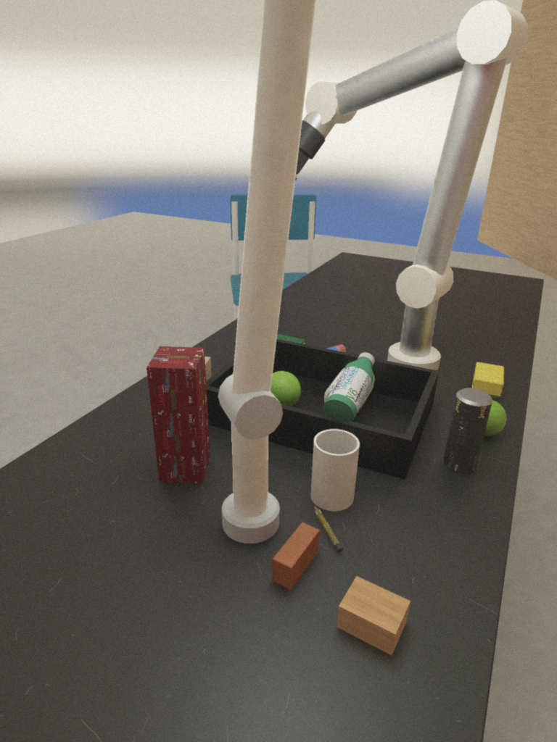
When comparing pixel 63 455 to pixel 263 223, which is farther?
pixel 63 455

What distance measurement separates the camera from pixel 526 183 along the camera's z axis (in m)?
4.573

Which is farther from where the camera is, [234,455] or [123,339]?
[123,339]

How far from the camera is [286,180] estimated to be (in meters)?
0.514

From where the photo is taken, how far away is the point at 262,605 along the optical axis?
0.613 metres

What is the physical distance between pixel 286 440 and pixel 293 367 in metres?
0.264

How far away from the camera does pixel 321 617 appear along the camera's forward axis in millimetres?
601

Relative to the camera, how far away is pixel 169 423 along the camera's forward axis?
75.8 centimetres

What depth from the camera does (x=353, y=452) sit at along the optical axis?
2.361ft

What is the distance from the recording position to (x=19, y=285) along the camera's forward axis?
3.890 m

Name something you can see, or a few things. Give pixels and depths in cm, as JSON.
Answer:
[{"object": "box", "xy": [180, 413], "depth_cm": 75.0}, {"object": "can", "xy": [467, 430], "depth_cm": 80.0}]

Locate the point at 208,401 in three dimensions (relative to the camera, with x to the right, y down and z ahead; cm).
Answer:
(-12.6, 5.5, 93.2)

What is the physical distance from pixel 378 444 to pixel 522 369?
550mm

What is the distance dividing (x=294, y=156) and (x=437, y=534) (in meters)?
0.528

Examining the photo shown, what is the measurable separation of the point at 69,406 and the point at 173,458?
176.3cm

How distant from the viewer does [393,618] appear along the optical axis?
0.561 metres

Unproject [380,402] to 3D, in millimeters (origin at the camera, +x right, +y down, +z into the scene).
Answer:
(203, 63, 1033)

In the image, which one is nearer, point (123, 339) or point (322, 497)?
point (322, 497)
